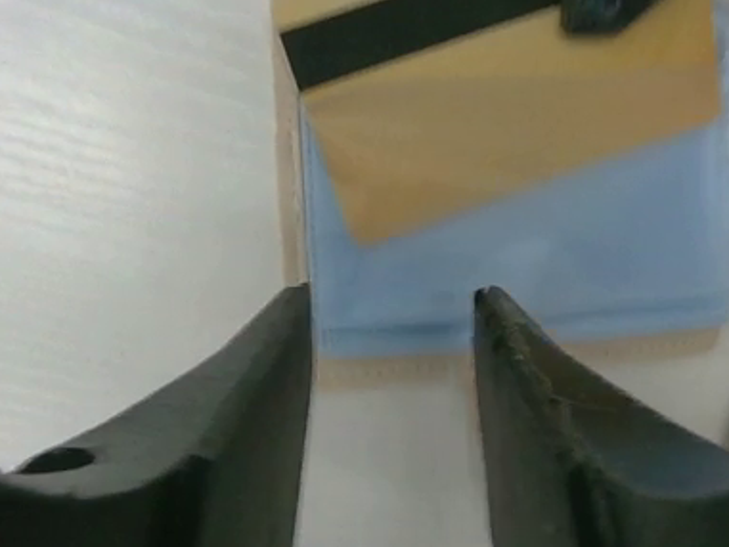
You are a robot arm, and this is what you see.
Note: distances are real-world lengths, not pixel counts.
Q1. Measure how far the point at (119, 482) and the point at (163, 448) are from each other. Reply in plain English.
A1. Just about 1.5 centimeters.

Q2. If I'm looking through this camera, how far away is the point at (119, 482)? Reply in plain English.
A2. Its depth is about 6.5 centimeters.

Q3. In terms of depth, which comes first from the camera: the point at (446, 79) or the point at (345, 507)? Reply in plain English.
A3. The point at (446, 79) is in front.

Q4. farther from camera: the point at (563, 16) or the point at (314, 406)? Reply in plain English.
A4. The farther one is the point at (314, 406).

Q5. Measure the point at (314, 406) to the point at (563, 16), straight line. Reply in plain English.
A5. They're about 9.9 centimeters apart.

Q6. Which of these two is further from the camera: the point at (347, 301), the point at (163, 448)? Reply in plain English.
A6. The farther one is the point at (347, 301).

